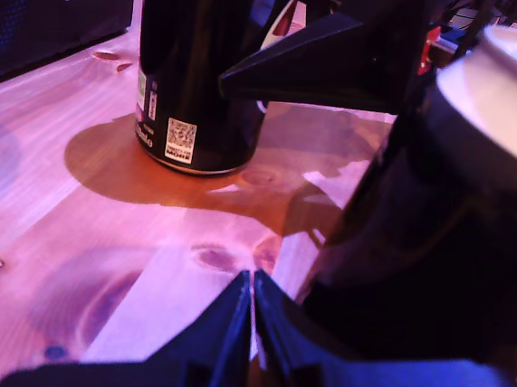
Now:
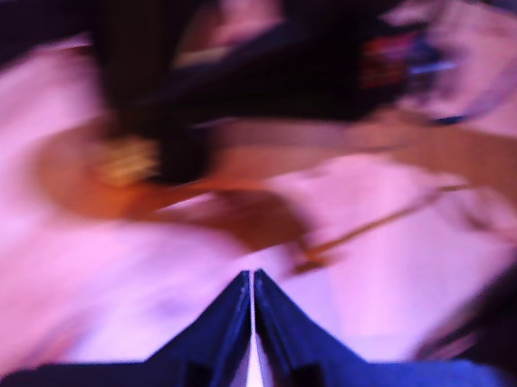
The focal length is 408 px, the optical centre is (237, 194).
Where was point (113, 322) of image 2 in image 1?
[180, 259]
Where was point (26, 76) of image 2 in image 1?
[74, 68]
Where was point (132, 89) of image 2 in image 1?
[205, 55]
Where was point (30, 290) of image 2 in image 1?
[102, 229]
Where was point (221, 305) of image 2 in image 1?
on the gripper
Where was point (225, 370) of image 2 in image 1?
on the gripper
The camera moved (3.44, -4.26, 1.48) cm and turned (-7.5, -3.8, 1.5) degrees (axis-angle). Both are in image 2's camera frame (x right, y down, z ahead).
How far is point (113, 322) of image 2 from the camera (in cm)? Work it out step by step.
In image 1: (180, 259)
Lens distortion: small
With the camera's turn undone = (180, 259) rotated by (7.5, 3.8, -1.5) degrees = (209, 206)
Disparity in y = 206 − 322 = -116 px
Pixels from centre = 206 − 194 = 12 px
Depth = (focal length × move down − pixels from centre × move ahead) ÷ disparity = (408 × (-4.26) − 12 × 1.48) ÷ (-116) = (-1738.08 − 17.76) ÷ (-116) = -1755.84 ÷ (-116) = 15.1 cm
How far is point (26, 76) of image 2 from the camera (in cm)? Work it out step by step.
In image 1: (74, 68)
Lens distortion: small
With the camera's turn undone = (74, 68) rotated by (7.5, 3.8, -1.5) degrees = (93, 15)
Disparity in x = 93 − 26 = 67 px
Pixels from centre = 93 − 237 = -144 px
Depth = (focal length × move right − pixels from centre × move ahead) ÷ disparity = (408 × 3.44 − (-144) × 1.48) ÷ 67 = (1403.52 − (-213.12)) ÷ 67 = 1616.64 ÷ 67 = 24.1 cm
